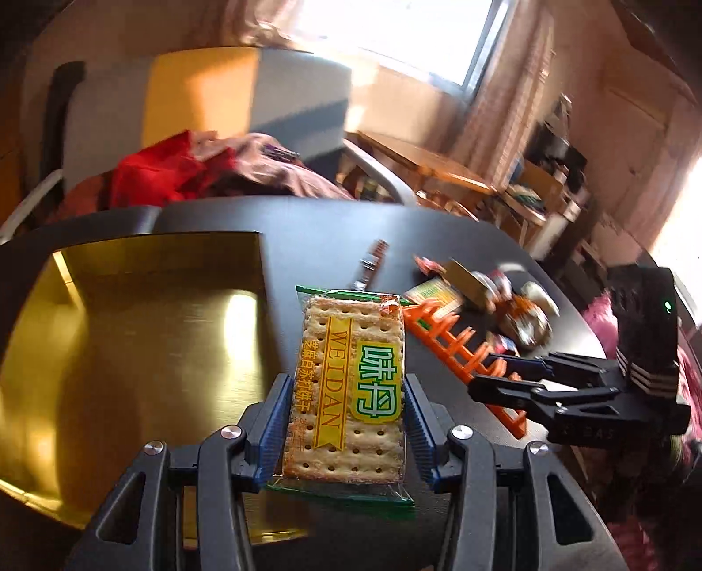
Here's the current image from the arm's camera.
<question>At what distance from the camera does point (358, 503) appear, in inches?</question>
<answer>I'd say 3.1 inches.</answer>
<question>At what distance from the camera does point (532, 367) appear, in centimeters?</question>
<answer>I'd say 17.9 centimeters.</answer>
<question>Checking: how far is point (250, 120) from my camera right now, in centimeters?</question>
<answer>About 76.9 centimeters from the camera.</answer>
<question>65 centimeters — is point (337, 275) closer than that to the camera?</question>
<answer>yes</answer>
